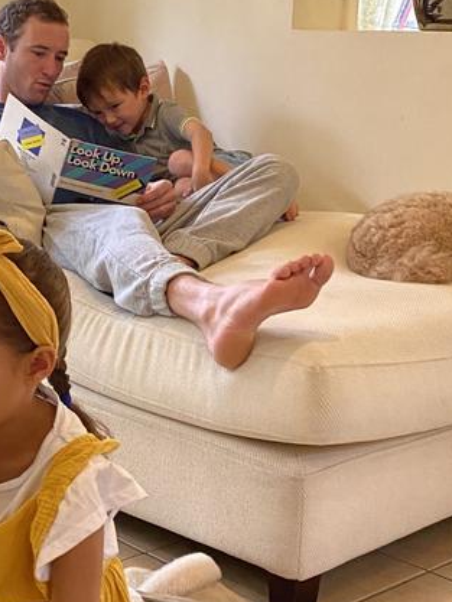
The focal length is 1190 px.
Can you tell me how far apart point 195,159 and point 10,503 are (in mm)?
1646

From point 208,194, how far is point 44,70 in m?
0.54

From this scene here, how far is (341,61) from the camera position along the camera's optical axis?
308cm

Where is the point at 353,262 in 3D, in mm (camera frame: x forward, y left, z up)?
(2560, -270, 83)

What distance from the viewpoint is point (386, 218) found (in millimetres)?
2534

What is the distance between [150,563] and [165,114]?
130 cm

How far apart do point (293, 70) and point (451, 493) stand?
1.40 meters

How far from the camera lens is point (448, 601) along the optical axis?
6.84 feet

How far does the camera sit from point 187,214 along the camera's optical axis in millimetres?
2682

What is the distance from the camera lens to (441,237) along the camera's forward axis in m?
2.49

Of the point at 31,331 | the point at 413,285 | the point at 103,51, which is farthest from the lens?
the point at 103,51

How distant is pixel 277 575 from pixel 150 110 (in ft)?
4.72

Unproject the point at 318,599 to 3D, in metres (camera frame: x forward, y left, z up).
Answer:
(2.04, -0.16, -0.51)

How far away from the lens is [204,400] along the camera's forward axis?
1.97 meters

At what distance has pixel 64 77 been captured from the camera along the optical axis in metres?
3.13

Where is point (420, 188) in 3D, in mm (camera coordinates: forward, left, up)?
(2973, -480, 278)

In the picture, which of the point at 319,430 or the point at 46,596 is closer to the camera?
the point at 46,596

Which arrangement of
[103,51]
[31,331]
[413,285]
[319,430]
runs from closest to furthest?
[31,331] < [319,430] < [413,285] < [103,51]

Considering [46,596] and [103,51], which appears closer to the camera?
[46,596]

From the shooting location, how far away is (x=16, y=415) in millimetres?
1293

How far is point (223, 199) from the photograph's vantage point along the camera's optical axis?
268 centimetres

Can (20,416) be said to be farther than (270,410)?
No

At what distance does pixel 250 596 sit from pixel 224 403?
0.35 metres
